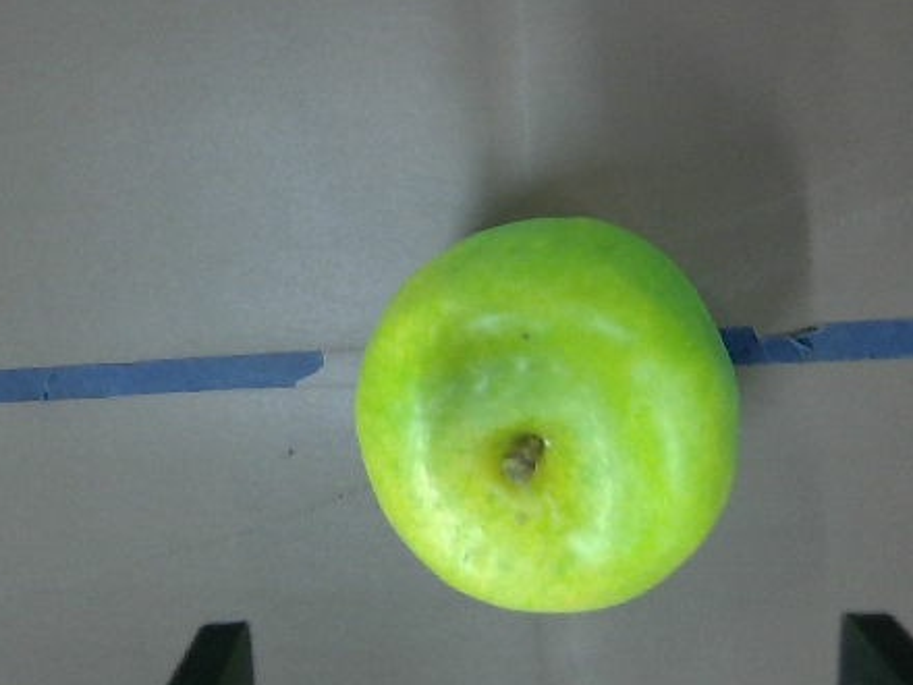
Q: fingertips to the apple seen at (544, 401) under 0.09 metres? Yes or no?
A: yes
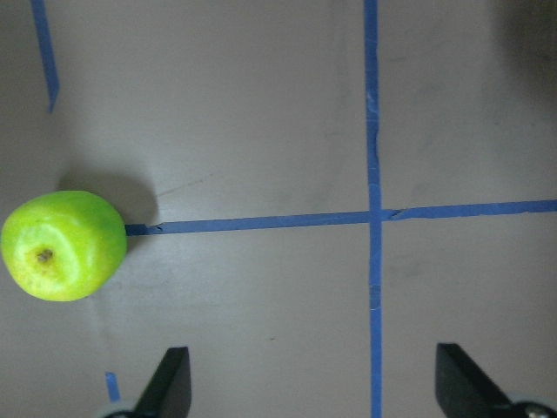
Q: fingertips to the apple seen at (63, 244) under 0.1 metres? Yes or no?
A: no
